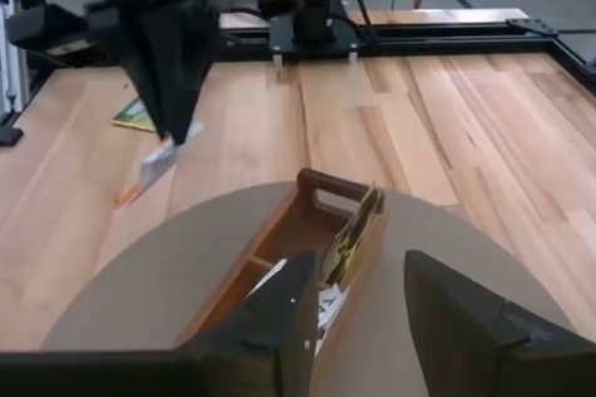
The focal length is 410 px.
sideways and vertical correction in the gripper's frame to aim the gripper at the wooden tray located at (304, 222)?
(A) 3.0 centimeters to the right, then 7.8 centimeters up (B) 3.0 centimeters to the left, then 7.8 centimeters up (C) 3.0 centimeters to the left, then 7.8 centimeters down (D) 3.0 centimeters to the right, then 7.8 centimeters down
C

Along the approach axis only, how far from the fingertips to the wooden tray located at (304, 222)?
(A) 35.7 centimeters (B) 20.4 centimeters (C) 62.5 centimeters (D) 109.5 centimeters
B

